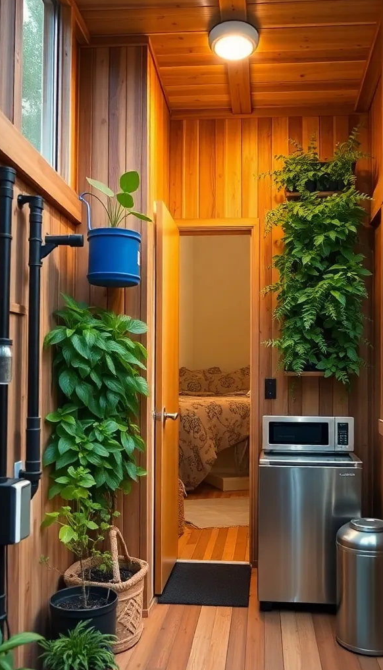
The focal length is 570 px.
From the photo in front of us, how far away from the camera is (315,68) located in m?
3.12

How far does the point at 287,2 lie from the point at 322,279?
1.32 metres

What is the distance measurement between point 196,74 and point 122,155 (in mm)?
744

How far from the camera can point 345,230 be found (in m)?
3.07

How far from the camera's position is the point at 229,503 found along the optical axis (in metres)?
4.99

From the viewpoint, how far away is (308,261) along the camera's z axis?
3071 millimetres

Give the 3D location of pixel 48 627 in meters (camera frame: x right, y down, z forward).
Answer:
(-0.59, 1.20, 2.27)

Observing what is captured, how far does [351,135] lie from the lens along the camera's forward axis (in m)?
3.25

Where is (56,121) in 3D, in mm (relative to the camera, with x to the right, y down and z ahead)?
(-626, -988, 2722)

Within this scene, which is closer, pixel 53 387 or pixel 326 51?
pixel 53 387

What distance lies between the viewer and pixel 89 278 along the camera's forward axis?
2.59 meters

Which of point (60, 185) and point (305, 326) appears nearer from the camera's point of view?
point (60, 185)

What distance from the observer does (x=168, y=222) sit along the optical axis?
3.14 meters

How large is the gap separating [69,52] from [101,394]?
5.29 feet

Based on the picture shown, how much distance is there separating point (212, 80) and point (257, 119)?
0.45 meters

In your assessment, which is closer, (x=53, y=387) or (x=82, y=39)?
(x=53, y=387)

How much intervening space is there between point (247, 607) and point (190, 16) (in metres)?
2.86

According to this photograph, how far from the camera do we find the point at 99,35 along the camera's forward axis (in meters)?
2.94

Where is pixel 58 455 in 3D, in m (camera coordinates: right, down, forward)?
(-0.55, 0.50, 2.32)

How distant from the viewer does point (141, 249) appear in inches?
113

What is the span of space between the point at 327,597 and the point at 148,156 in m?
2.33
